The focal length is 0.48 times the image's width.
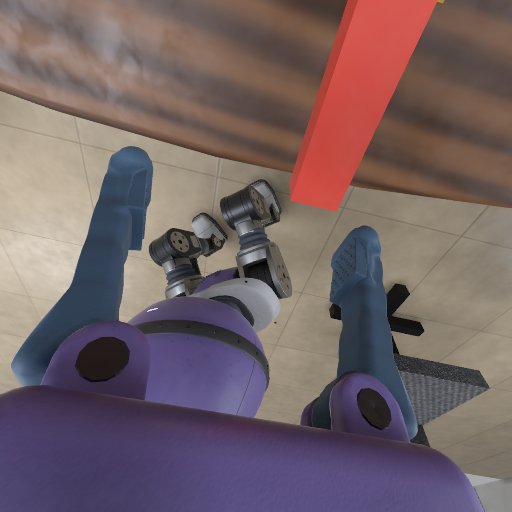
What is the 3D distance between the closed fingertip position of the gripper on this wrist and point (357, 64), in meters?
0.128

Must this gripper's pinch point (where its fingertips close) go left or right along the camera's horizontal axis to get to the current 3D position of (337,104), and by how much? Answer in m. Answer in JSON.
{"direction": "right", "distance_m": 0.059}

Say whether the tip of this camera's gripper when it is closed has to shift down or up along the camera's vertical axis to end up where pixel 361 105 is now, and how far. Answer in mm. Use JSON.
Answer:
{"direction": "up", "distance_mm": 84}

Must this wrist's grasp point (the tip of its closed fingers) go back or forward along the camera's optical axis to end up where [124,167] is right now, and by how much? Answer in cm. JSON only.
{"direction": "back", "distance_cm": 3.1}

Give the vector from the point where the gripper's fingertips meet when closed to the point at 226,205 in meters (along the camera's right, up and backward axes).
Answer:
(-0.096, 0.144, -0.715)

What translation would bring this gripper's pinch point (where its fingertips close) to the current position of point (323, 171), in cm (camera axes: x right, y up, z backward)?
(5.7, 4.8, -8.0)

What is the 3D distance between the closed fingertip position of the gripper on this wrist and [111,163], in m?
0.066

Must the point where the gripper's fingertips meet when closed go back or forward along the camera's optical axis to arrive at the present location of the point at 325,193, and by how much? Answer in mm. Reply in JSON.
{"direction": "forward", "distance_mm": 92}

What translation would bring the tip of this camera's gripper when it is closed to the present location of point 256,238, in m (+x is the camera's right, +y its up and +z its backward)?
(0.003, 0.033, -0.691)

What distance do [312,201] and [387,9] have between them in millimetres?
128

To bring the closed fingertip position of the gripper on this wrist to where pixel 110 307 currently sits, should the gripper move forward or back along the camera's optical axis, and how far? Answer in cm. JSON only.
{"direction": "back", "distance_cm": 7.0}

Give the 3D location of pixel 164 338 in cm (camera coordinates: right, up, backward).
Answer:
(-17.2, -15.5, -48.3)

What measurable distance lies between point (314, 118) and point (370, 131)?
44 mm

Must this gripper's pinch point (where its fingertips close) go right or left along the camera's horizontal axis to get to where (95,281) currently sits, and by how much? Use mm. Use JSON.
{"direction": "left", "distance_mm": 40}

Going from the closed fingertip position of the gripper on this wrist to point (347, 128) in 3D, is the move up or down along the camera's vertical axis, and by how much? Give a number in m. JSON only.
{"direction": "up", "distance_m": 0.073}

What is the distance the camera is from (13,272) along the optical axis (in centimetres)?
166.4

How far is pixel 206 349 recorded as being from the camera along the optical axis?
0.476 meters

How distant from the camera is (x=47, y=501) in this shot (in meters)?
0.029

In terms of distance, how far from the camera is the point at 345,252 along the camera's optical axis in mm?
130
